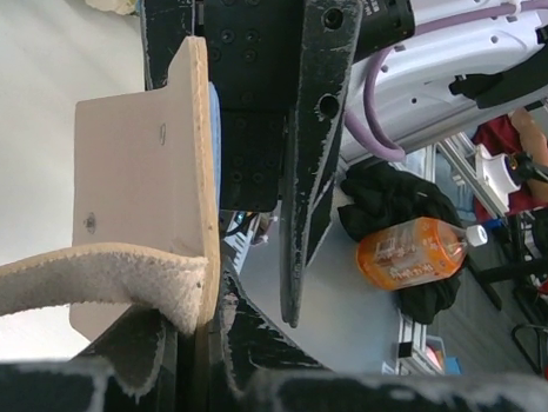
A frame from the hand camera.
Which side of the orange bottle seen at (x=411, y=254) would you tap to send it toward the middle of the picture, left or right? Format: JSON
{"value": "right"}

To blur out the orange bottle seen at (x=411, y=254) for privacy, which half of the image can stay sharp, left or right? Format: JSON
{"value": "left"}

